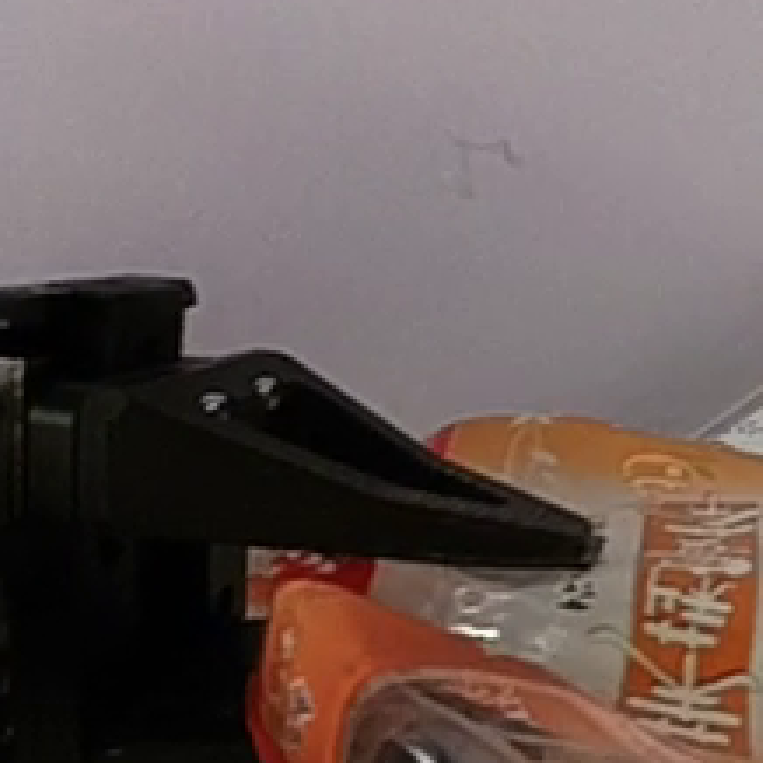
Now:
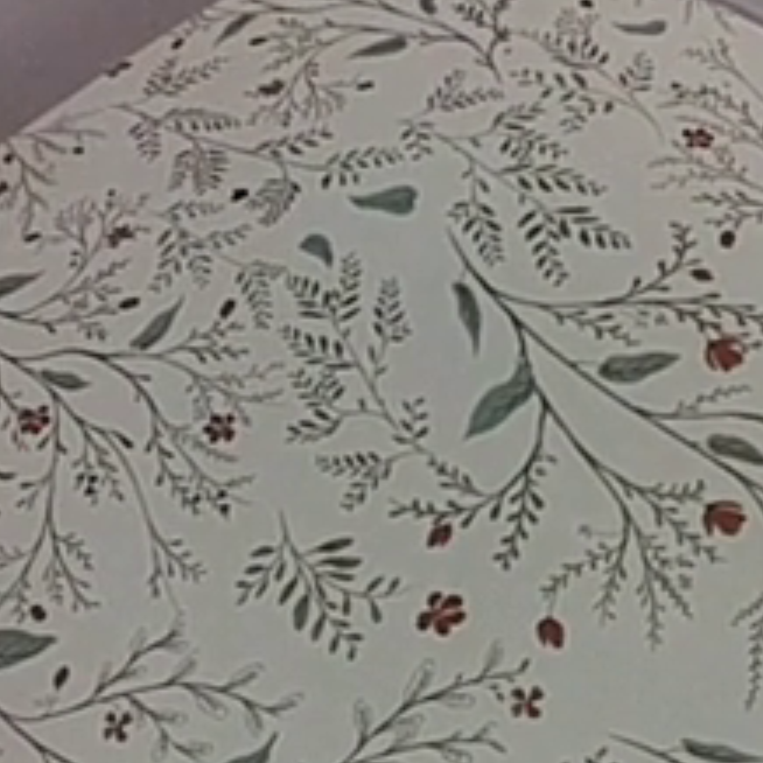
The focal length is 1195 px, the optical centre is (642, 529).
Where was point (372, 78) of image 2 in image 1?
out of view
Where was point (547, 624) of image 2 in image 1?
out of view
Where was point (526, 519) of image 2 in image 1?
out of view
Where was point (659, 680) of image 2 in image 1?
out of view
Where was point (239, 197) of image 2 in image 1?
out of view
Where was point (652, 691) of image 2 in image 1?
out of view
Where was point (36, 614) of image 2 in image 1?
out of view
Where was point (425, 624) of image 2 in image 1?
out of view
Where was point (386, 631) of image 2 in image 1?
out of view
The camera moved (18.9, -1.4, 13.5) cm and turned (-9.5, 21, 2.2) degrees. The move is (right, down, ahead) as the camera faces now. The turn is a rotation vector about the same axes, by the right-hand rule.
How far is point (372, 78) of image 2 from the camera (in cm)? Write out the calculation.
Match in image 1: out of view, so can't triangulate
Depth by eye: about 55.9 cm
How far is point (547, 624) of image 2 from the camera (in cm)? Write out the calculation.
Match in image 1: out of view, so can't triangulate
Depth by eye: about 40.6 cm
